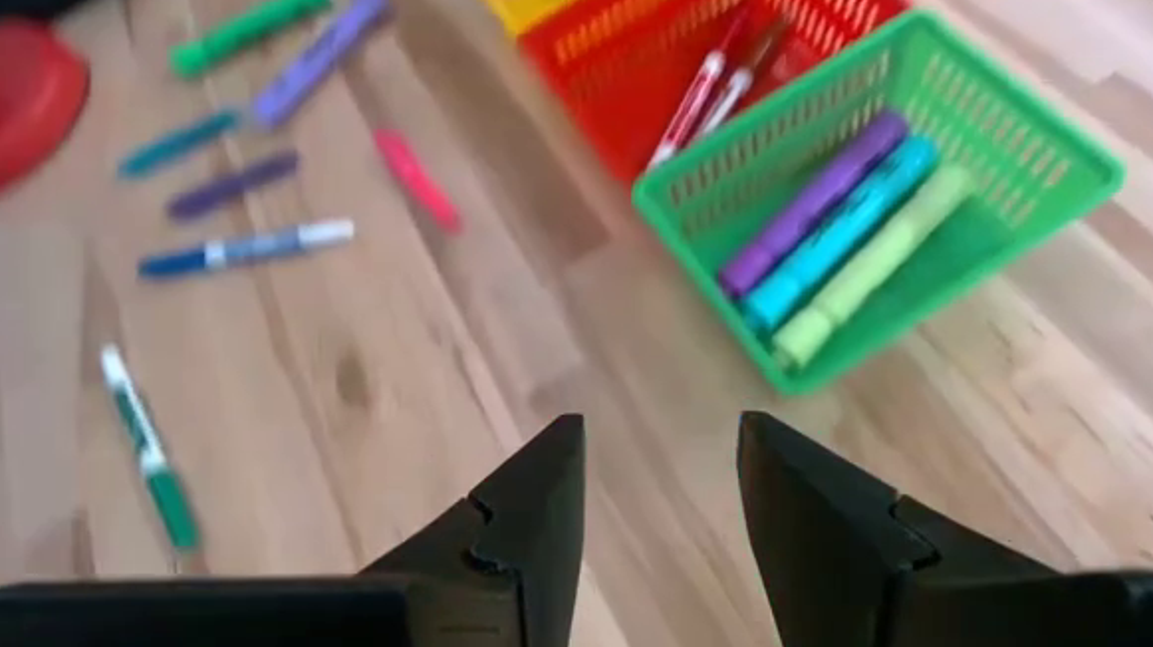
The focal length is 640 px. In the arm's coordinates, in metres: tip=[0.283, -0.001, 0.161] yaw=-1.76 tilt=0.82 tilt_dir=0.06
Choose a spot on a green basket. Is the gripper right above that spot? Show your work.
Green basket: at (1011, 139)
Spot straight below the gripper: (742, 540)
Gap right in the image: about 0.125 m
Gap up in the image: about 0.149 m
Image right, in the arm's axes = (cos(yaw), sin(yaw)) = (cos(-1.76), sin(-1.76)) = (-0.188, -0.982)
Image up, in the arm's axes = (-sin(yaw), cos(yaw)) = (0.982, -0.188)
Move = gap right * image right + gap up * image up = 0.125 * (-0.188, -0.982) + 0.149 * (0.982, -0.188) = (0.123, -0.151) m
Target = tip + move = (0.283, -0.001) + (0.123, -0.151) = (0.406, -0.152) m
Distance to move = sqrt(0.123^2 + (-0.151)^2) = 0.195 m
Lined up (within 0.02 m)? 0.195 >= 0.02, so no
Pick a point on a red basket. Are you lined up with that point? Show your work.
Red basket: at (626, 60)
Spot straight below the gripper: (742, 540)
Gap right in the image: about -0.040 m
Gap up in the image: about 0.251 m
Image right, in the arm's axes = (cos(yaw), sin(yaw)) = (cos(-1.76), sin(-1.76)) = (-0.188, -0.982)
Image up, in the arm's axes = (-sin(yaw), cos(yaw)) = (0.982, -0.188)
Move = gap right * image right + gap up * image up = -0.040 * (-0.188, -0.982) + 0.251 * (0.982, -0.188) = (0.254, -0.008) m
Target = tip + move = (0.283, -0.001) + (0.254, -0.008) = (0.537, -0.009) m
Distance to move = sqrt(0.254^2 + (-0.008)^2) = 0.254 m
Lined up (within 0.02 m)? 0.254 >= 0.02, so no
